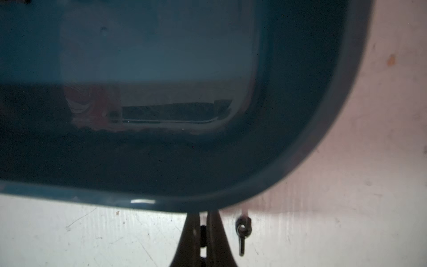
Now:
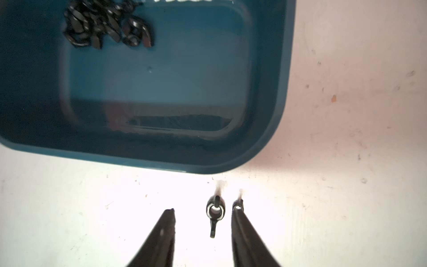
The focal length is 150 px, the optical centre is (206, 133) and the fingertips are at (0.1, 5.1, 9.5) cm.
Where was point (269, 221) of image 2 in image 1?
[287, 243]
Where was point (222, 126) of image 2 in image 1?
[217, 113]
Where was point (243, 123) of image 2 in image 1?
[250, 105]
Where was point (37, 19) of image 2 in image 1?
out of view
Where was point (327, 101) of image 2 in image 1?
[380, 65]
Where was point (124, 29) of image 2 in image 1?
out of view
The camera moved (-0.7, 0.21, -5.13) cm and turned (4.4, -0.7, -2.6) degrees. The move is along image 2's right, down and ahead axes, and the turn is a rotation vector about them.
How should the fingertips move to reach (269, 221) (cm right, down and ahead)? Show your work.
Same point in image 1: (287, 243)
Lens distortion: small
With the camera's turn undone = (287, 243) rotated by (-4.4, 0.7, 2.6) degrees = (289, 267)
Shift in y = 267 − 221 = 46 px
Pixels from centre = 267 − 133 = 134 px
Depth = (focal length × move down − pixels from centre × move ahead) ÷ shift = (150 × 0.21 − 134 × (-5.13)) ÷ 46 = (31.5 − (-687.42)) ÷ 46 = 718.92 ÷ 46 = 15.6 cm
Right of the camera ≈ 6.6 cm
Down from the camera ≈ 8.5 cm
Offset = (right, down, depth) − fingertips = (6.6, 8.5, 15.6) − (0.1, 5.1, 9.5) = (6.5, 3.4, 6.1) cm
Between the fingers? no
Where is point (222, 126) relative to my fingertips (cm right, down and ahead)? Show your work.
Same point in image 1: (217, 113)
Lens distortion: small
With the camera's turn undone = (217, 113) rotated by (-4.4, 0.7, 2.6) degrees = (219, 125)
Shift in x = 219 − 222 = -3 px, too small to triangulate
Estimated depth ≈ 15.8 cm
Right of the camera = (x − centre x) × depth ÷ focal length = (222 − 206) × 15.8 ÷ 150 = 1.7 cm
Down from the camera = (y − centre y) × depth ÷ focal length = (126 − 133) × 15.8 ÷ 150 = -0.7 cm
Offset = (right, down, depth) − fingertips = (1.7, -0.7, 15.8) − (0.1, 5.1, 9.5) = (1.6, -5.8, 6.3) cm
Between the fingers? no
